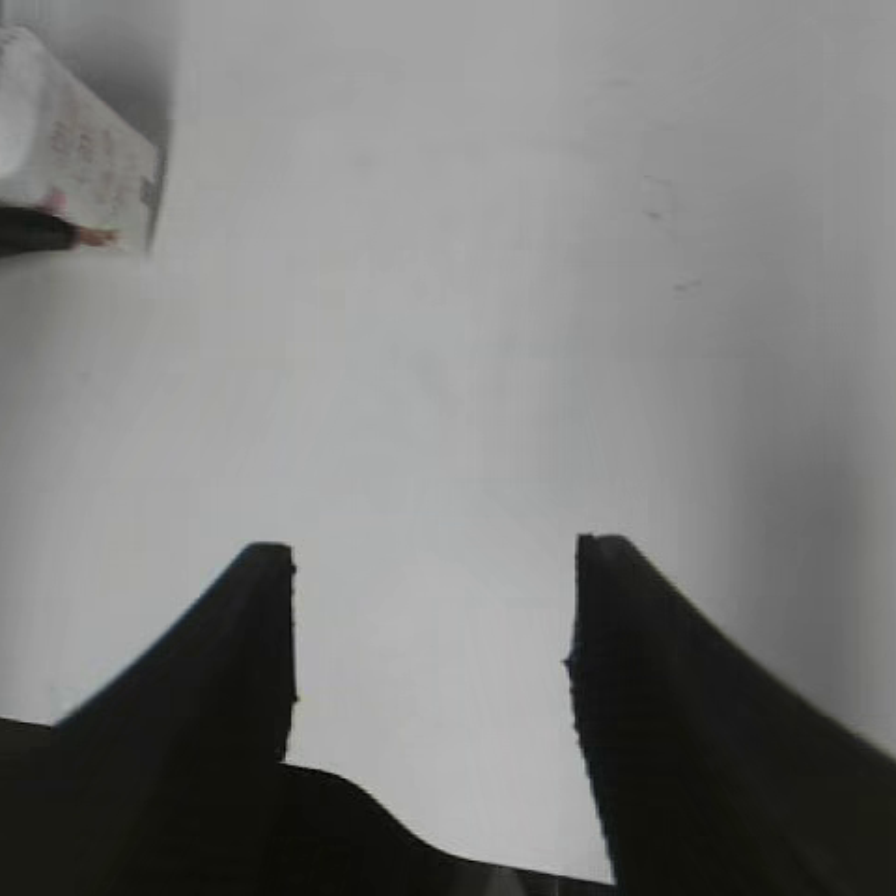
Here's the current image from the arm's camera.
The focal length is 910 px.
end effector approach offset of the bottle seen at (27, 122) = 242 millimetres
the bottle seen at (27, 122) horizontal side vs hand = left
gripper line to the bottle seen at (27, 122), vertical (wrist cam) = up 32 millimetres
